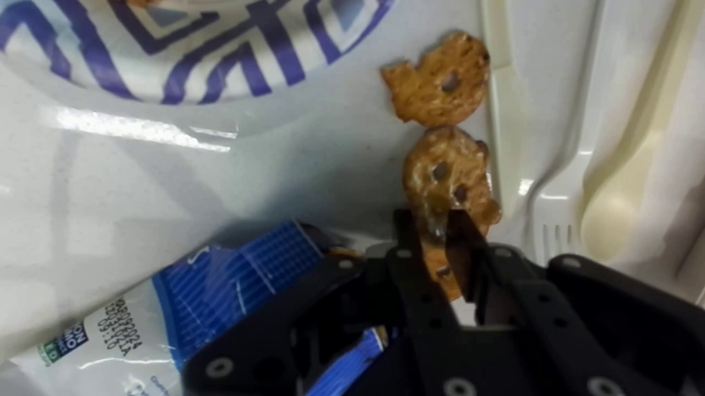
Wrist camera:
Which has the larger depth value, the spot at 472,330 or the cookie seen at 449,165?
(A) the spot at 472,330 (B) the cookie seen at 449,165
(B)
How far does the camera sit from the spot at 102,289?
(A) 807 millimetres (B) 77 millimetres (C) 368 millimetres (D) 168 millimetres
(D)
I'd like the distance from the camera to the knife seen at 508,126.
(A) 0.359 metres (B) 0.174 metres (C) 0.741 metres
(B)
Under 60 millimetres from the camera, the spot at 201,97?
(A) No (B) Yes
(A)
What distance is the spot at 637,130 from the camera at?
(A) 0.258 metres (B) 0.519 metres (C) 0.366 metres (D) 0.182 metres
(D)
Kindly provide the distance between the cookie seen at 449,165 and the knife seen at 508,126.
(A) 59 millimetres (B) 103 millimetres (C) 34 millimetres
(C)
